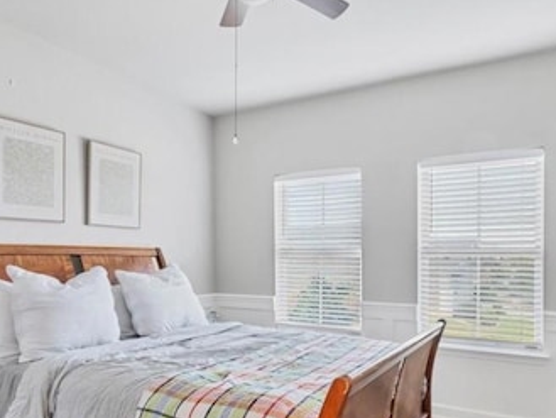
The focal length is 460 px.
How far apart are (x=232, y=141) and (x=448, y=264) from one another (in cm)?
245

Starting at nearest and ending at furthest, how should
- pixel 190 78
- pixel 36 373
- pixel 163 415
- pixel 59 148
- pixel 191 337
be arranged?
pixel 163 415 → pixel 36 373 → pixel 191 337 → pixel 59 148 → pixel 190 78

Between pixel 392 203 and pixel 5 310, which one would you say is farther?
pixel 392 203

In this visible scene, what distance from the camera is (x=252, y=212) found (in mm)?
4567

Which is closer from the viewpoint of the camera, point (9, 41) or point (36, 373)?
point (36, 373)

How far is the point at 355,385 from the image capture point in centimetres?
145

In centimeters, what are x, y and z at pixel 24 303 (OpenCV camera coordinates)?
(-135, 52, 250)

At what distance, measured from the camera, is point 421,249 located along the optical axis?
3635 millimetres

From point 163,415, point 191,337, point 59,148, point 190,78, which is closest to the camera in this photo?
point 163,415

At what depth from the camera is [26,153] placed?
3.15 metres

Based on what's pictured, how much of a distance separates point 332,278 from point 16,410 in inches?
103

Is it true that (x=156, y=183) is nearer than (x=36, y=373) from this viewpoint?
No

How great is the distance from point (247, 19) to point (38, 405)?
2.44 metres

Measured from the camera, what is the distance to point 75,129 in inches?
138

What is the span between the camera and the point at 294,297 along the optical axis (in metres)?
4.27

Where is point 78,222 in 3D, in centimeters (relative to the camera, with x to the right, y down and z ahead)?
(-146, 12, 347)

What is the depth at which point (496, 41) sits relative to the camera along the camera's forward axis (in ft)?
10.5

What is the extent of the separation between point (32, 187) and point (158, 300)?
43.8 inches

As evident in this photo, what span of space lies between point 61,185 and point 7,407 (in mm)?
1574

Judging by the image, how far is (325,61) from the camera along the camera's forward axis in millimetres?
3571

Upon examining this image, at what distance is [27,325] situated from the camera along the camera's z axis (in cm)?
245

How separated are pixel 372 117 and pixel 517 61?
3.72ft

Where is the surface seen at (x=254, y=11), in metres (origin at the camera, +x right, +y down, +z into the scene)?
(-0.13, -1.16, 2.92)
